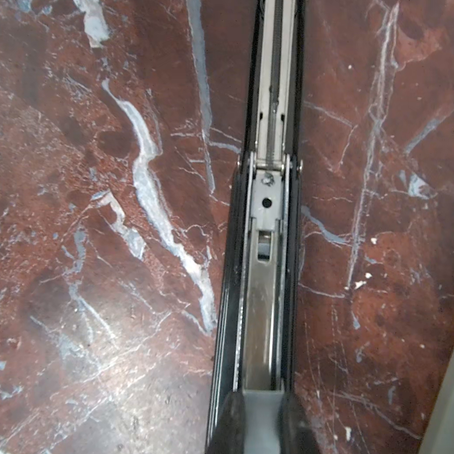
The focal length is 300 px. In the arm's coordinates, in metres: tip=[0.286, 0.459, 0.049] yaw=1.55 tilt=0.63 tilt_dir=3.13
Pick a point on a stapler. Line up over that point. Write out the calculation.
Stapler: pixel (264, 299)
Going straight down, the gripper lands at: (255, 405)
Error right in the picture ≈ 0.003 m
Error up in the picture ≈ 0.030 m
Picture right, in the arm's axes = (cos(yaw), sin(yaw)) = (cos(1.55), sin(1.55)) = (0.021, 1.000)
Picture up, in the arm's axes = (-sin(yaw), cos(yaw)) = (-1.000, 0.021)
Move = error right × picture right + error up × picture up = 0.003 × (0.021, 1.000) + 0.030 × (-1.000, 0.021) = (-0.030, 0.004) m
New position = tip + move = (0.286, 0.459) + (-0.030, 0.004) = (0.256, 0.463) m
Length of the move = √((-0.030)² + 0.004²) = 0.030 m
Lined up already (within 0.02 m)? 0.030 ≥ 0.02, so no
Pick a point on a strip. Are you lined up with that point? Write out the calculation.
Strip: pixel (260, 435)
Going straight down, the gripper lands at: (255, 405)
Error right in the picture ≈ 0.002 m
Error up in the picture ≈ -0.007 m
Picture right, in the arm's axes = (cos(yaw), sin(yaw)) = (cos(1.55), sin(1.55)) = (0.021, 1.000)
Picture up, in the arm's axes = (-sin(yaw), cos(yaw)) = (-1.000, 0.021)
Move = error right × picture right + error up × picture up = 0.002 × (0.021, 1.000) + (-0.007) × (-1.000, 0.021) = (0.007, 0.002) m
New position = tip + move = (0.286, 0.459) + (0.007, 0.002) = (0.293, 0.461) m
Length of the move = √(0.007² + 0.002²) = 0.007 m
Lined up (within 0.02 m)? 0.007 < 0.02, so yes
